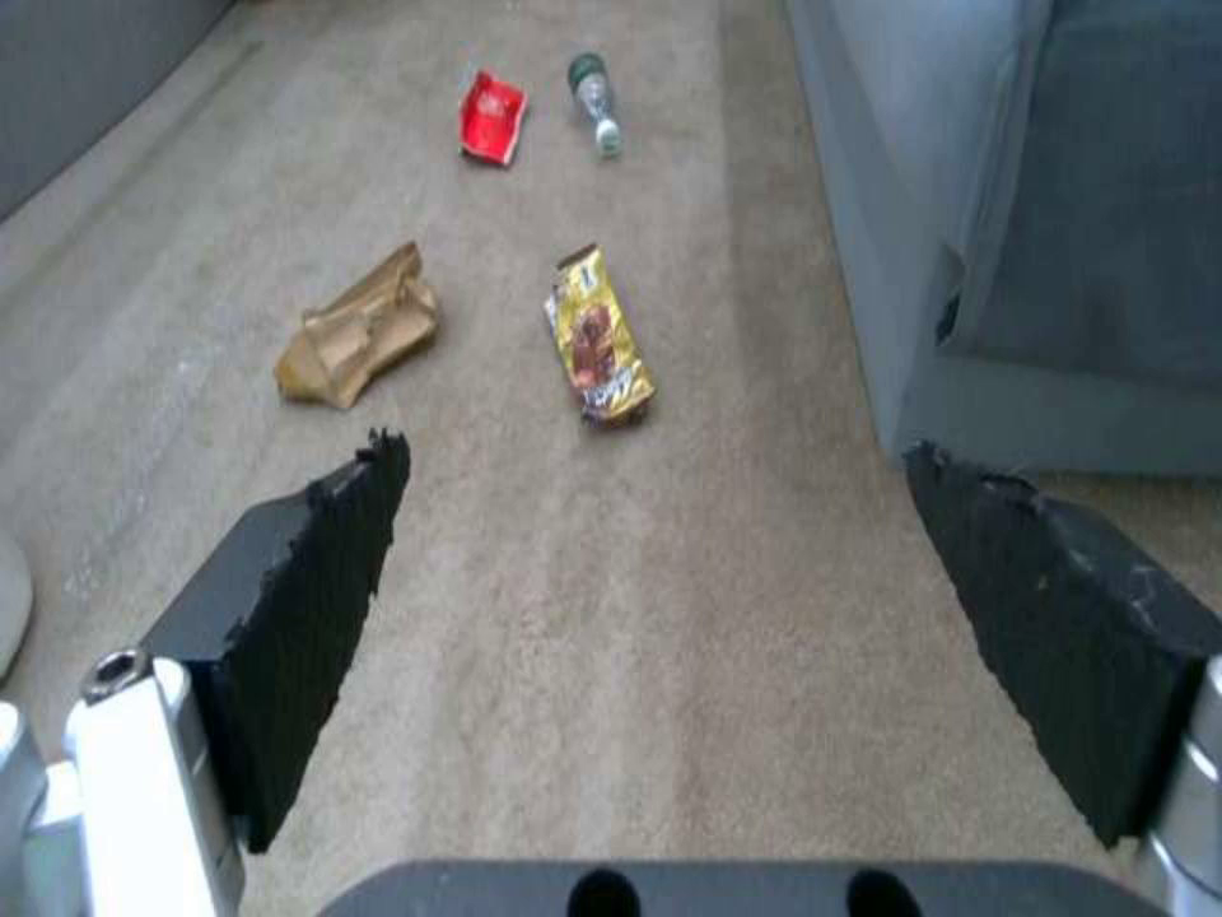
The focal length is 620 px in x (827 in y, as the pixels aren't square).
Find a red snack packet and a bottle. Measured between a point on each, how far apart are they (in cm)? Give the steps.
Red snack packet: pixel (494, 106), depth ≈ 93.2 cm
Bottle: pixel (587, 71), depth ≈ 90.1 cm
Difference across the image ≈ 14.3 cm
Depth difference = 93.2 - 90.1 = 3.1 cm
Distance = √(difference across the image² + depth difference²) = √(14.3² + 3.1²) = 14.6 cm
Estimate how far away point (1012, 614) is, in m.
0.097
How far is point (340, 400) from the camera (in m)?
0.642
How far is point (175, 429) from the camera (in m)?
0.659
